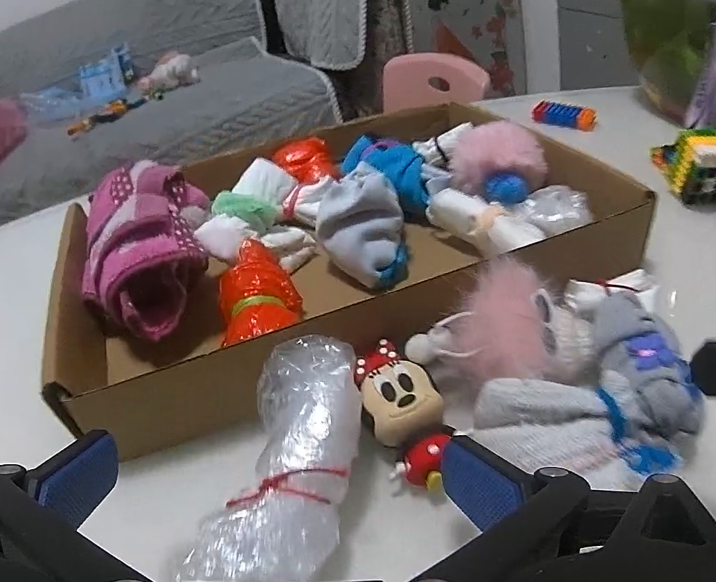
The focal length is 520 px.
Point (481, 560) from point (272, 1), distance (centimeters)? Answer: 170.0
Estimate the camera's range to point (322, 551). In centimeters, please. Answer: 14.9
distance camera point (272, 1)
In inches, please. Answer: 57.0
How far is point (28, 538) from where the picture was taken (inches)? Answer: 2.4
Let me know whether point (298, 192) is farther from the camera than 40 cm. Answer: No
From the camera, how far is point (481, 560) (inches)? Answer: 2.7
